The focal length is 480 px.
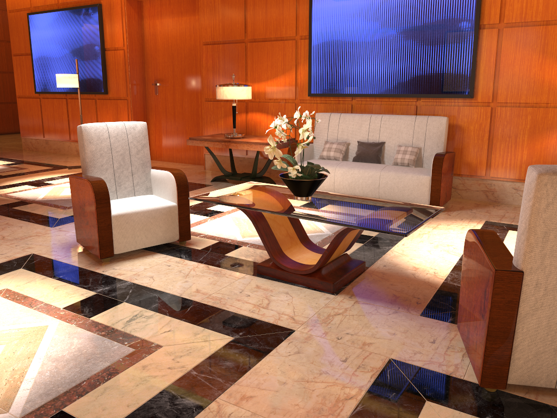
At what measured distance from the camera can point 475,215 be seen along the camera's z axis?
4790mm

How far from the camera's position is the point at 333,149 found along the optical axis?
567 centimetres

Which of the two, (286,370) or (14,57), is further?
(14,57)

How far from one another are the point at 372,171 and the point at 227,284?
2.63m

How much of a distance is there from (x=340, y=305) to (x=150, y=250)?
1657mm

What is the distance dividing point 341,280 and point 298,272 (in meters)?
0.27

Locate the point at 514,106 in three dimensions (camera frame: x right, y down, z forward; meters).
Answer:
(2.47, -0.87, 5.05)

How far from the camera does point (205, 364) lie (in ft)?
7.19

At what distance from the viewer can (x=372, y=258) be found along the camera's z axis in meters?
3.56

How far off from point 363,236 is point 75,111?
6634mm

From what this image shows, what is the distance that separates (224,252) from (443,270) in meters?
1.60

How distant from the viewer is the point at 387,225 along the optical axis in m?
2.66

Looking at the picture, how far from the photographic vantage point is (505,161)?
17.0 feet

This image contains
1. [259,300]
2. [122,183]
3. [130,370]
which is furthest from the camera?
[122,183]

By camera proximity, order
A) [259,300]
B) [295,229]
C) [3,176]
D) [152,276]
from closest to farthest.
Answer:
[259,300] < [152,276] < [295,229] < [3,176]

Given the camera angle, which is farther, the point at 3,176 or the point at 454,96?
the point at 3,176

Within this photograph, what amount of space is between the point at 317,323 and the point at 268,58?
4.61 metres

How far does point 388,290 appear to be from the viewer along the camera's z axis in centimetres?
301

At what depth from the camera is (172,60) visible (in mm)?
7814

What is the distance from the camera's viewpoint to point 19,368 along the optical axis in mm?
2165

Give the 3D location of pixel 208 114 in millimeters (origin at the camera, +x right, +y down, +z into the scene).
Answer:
(-1037, -1122, 7148)

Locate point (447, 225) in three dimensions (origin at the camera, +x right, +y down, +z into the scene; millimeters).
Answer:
(1551, 329, 4427)
